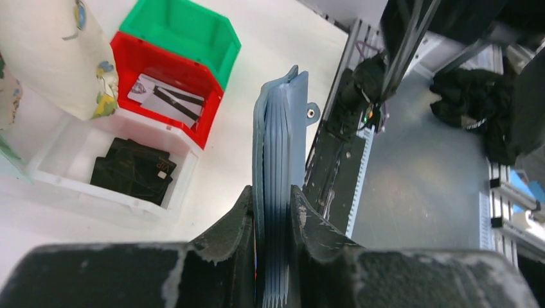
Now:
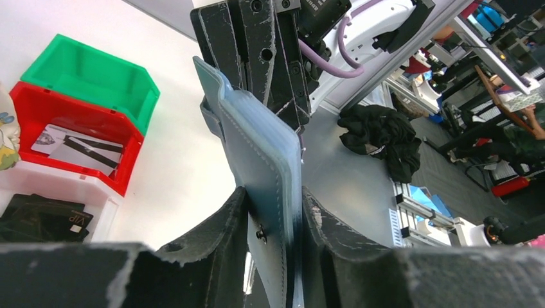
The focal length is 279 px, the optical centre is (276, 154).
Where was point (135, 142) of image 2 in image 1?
[215, 96]
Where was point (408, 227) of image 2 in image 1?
[501, 217]
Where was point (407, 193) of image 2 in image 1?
[505, 177]
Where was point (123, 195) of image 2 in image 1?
[202, 148]
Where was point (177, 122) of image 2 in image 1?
[256, 78]
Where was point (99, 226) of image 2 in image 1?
[181, 175]
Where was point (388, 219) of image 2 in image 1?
[477, 205]
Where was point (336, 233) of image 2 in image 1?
on the gripper
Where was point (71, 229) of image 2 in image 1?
[158, 175]
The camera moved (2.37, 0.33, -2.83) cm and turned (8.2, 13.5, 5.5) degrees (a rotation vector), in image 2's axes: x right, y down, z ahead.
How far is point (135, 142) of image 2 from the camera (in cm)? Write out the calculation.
Match in image 1: (215, 96)
Lens distortion: small
Without the rotation = (215, 96) rotated by (-8.2, -13.5, -5.5) degrees = (139, 143)
Disparity in x = 139 - 135 = 4 px, too small to triangulate
Depth by eye ≈ 47.5 cm
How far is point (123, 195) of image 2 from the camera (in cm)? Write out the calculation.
Match in image 1: (202, 148)
Lens distortion: small
Without the rotation = (202, 148) rotated by (-8.2, -13.5, -5.5) degrees = (126, 201)
Disparity in y = 201 - 195 = 6 px, too small to triangulate
Depth by eye ≈ 42.7 cm
